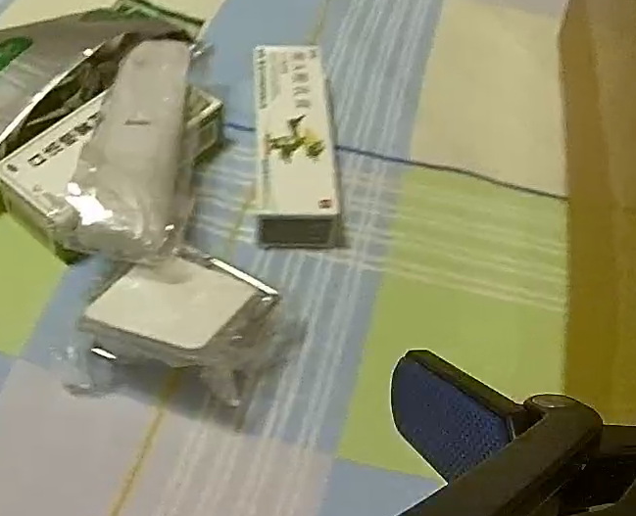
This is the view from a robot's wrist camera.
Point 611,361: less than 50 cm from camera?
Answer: yes
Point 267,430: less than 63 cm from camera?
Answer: yes
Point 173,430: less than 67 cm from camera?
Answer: yes
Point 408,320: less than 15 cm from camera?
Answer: no
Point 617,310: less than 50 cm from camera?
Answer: yes
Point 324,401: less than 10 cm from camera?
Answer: no
